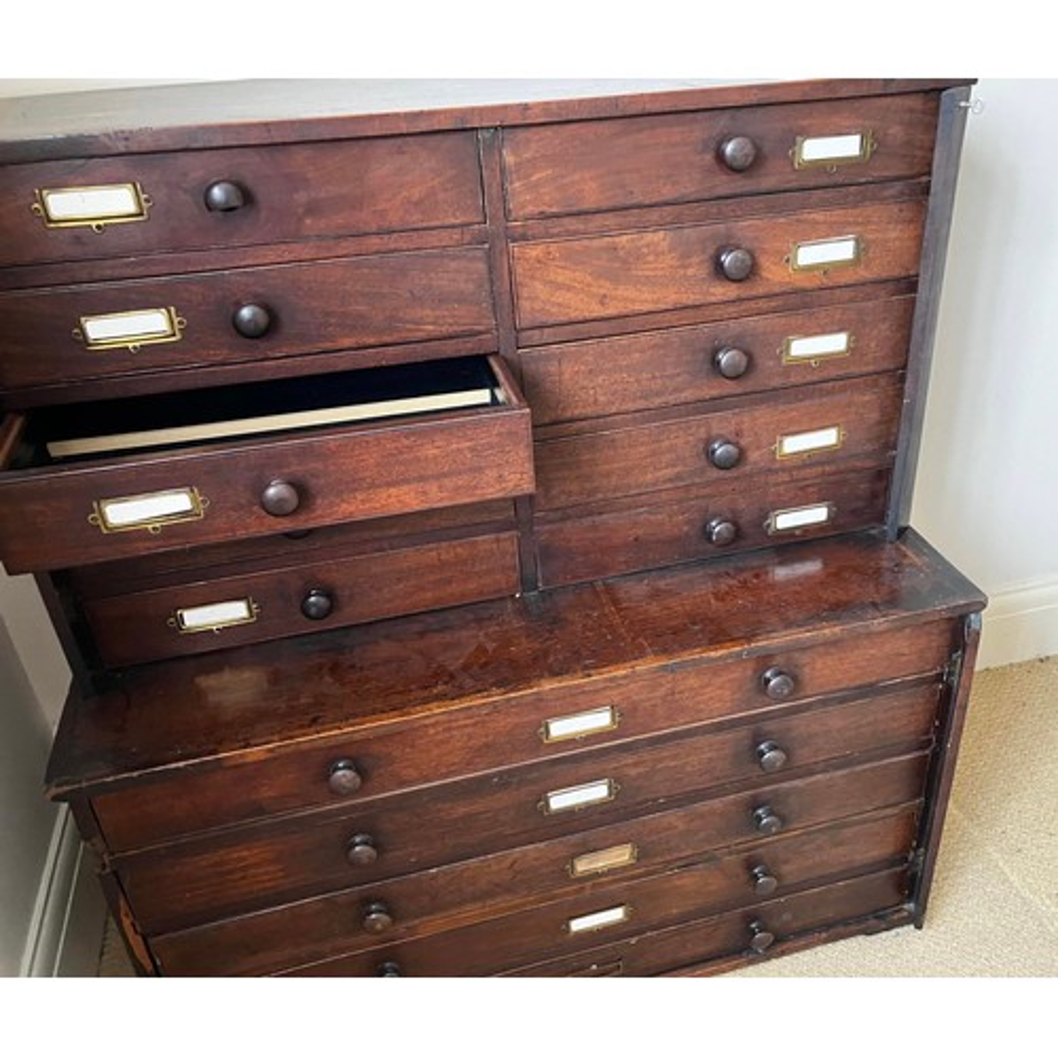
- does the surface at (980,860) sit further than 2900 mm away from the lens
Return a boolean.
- false
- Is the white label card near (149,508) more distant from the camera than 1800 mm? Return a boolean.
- false
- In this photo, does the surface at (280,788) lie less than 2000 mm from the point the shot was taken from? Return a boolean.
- true
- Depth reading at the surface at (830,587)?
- 1094 mm from the camera.
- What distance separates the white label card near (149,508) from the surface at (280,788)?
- Just about 222 mm.
